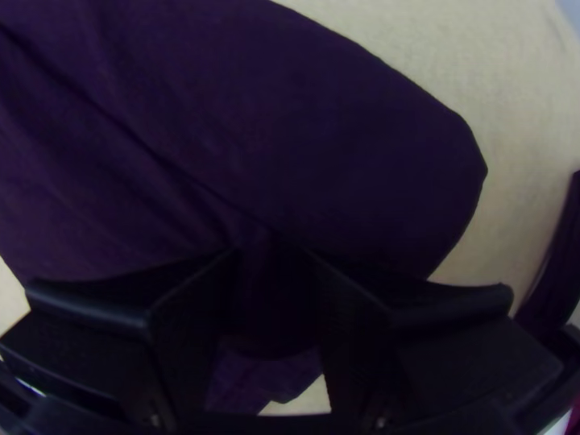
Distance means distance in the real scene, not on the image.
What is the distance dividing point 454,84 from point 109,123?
164 mm

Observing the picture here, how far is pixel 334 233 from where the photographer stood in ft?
0.379

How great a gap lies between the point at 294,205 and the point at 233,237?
0.028 m

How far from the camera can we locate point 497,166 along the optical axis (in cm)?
11.3

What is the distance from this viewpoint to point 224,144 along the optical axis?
106 millimetres

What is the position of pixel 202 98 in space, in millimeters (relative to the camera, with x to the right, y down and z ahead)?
(-35, -48, 101)

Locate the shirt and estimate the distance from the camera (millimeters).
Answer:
[247,129], 105 millimeters

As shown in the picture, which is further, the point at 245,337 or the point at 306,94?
the point at 245,337

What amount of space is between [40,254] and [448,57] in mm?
249

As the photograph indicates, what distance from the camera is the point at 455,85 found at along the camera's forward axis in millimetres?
104

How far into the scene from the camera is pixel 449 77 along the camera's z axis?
10.3 centimetres

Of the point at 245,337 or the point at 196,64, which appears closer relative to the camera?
the point at 196,64

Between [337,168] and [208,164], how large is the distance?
0.052 m

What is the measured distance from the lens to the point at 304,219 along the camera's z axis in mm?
114

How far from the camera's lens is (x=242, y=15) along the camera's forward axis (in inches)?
3.59

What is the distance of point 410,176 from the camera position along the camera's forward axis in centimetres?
11.0

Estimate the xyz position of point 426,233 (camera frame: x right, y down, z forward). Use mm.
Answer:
(62, 8, 114)
